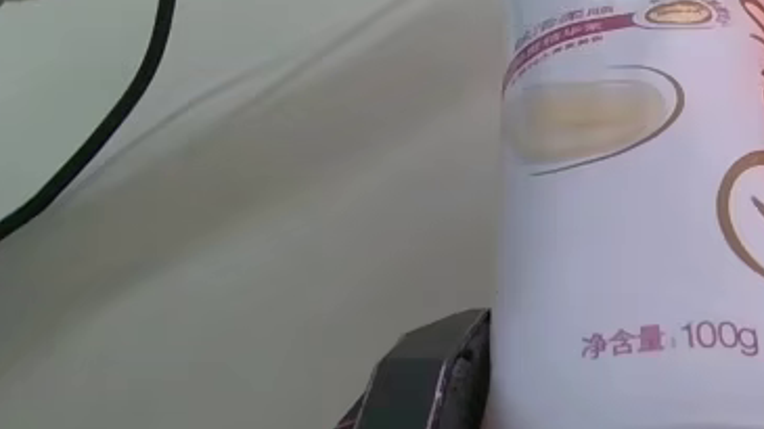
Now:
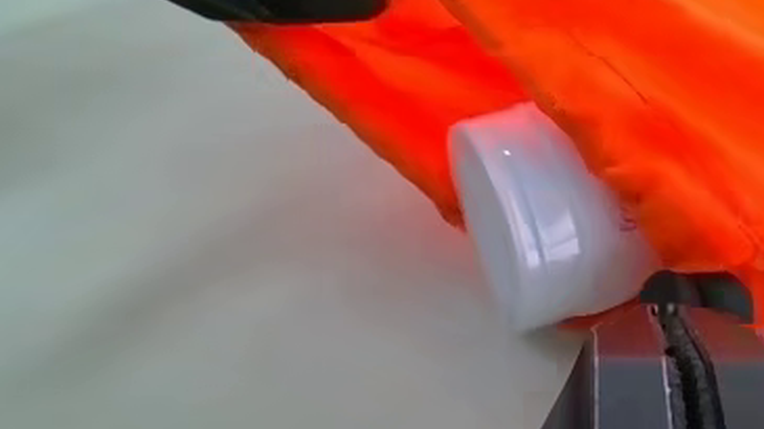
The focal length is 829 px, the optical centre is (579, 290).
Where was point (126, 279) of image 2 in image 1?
[413, 113]
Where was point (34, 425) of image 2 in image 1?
[378, 199]
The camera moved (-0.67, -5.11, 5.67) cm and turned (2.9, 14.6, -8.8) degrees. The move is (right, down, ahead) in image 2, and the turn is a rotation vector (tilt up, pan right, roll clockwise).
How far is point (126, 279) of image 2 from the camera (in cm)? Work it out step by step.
In image 1: (413, 113)
Lens distortion: small
Corrected for the turn = (413, 113) rotated by (-2.9, -14.6, 8.8) degrees = (209, 101)
Shift in y = 101 - 279 = -178 px
Pixels from centre = 101 - 290 = -189 px
Depth = (focal length * move down - pixels from centre * move ahead) / shift = (829 * (-5.11) - (-189) * 5.67) / (-178) = (-4236.19 - (-1071.63)) / (-178) = -3164.56 / (-178) = 17.8 cm
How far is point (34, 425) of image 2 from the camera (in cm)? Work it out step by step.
In image 1: (378, 199)
Lens distortion: too large to triangulate
Depth ~ 14.9 cm
